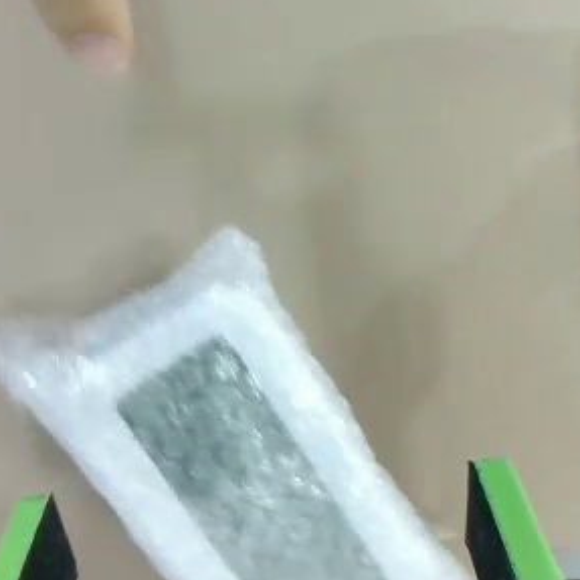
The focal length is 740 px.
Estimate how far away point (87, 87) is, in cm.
26.5
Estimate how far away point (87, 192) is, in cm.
26.6
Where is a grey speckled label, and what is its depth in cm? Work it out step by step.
Location: (237, 467)
Endpoints: (203, 528), (307, 459)
Size in the image = √((307 − 203)² + (528 − 459)²) = 125 px
Actual size ≈ 3.9 cm
Distance from the camera = focal length × actual size ÷ size in the image = 740 × 3.9 ÷ 125 = 23.1 cm
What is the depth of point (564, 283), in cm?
29.8
